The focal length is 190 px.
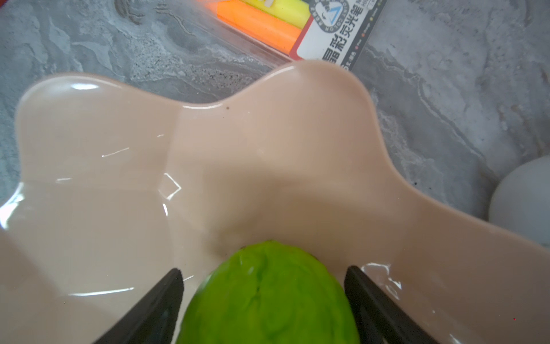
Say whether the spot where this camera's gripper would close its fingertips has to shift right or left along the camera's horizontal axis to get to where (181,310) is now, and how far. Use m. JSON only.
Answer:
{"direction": "left", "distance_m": 0.046}

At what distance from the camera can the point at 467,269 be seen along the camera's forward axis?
2.74 inches

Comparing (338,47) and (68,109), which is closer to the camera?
(68,109)

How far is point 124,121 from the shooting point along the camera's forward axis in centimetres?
7.7

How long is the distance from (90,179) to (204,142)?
0.053 meters

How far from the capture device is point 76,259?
9.8 centimetres

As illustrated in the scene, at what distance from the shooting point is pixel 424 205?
2.89 inches

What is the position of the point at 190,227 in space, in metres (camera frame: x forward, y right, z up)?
(0.112, -0.042, -0.032)

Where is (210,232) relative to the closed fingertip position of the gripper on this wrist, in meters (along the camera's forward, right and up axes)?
(0.019, -0.029, 0.015)

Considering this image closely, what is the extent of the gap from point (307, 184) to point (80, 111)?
95mm

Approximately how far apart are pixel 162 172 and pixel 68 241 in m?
0.054

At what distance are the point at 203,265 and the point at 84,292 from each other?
0.204 ft

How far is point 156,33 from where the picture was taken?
0.145 m

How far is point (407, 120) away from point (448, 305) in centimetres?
10.1

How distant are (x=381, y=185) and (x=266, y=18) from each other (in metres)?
0.117

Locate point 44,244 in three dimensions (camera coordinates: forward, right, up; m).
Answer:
(0.089, -0.101, -0.033)

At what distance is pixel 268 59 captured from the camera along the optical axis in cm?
13.9

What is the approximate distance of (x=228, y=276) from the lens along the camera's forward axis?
7.2 cm

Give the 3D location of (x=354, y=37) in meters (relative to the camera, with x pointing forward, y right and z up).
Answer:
(0.120, 0.058, 0.077)

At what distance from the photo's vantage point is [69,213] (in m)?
0.089

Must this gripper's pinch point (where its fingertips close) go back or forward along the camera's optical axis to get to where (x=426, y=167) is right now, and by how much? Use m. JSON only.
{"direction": "forward", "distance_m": 0.033}

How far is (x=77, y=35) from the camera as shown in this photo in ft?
0.481

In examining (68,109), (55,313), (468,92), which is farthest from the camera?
(468,92)

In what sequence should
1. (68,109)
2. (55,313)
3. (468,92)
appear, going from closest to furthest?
(68,109) < (55,313) < (468,92)

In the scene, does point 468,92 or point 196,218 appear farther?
point 468,92

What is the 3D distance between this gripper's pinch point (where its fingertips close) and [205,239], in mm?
40
